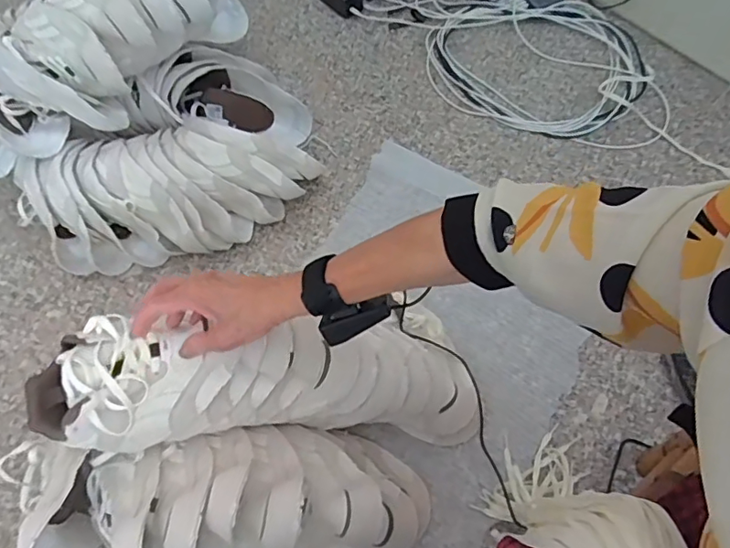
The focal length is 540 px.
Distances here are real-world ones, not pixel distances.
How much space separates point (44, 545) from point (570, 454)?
61.8 centimetres

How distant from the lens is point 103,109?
861mm

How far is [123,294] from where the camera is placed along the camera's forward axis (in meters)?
0.872

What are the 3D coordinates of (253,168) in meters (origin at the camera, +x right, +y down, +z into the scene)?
(-0.168, -0.162, 0.847)

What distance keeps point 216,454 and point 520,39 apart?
962mm

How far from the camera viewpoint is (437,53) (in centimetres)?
108.2

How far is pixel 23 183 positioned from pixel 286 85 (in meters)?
0.474

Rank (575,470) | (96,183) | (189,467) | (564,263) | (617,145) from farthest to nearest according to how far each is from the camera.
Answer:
1. (617,145)
2. (96,183)
3. (575,470)
4. (189,467)
5. (564,263)

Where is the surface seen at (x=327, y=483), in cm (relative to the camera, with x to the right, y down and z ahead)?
(-4.0, 23.6, 60.9)

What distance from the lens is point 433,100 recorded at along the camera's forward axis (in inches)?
40.20

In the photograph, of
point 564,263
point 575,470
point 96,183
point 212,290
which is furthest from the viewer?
point 96,183

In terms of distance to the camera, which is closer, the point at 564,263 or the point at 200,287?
the point at 564,263

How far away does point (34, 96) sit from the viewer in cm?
83.2

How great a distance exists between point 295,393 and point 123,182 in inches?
17.40

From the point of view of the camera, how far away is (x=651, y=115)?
0.970m

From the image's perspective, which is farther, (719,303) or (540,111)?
(540,111)

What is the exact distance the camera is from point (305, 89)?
1.061 metres

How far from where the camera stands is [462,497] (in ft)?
2.274

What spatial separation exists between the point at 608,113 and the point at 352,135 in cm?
47.9

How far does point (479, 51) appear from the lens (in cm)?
109.2

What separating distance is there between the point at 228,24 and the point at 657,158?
2.713ft

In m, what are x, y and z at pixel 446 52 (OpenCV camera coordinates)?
(0.168, -0.448, 1.083)

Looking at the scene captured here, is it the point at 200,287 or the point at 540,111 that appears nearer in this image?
the point at 200,287
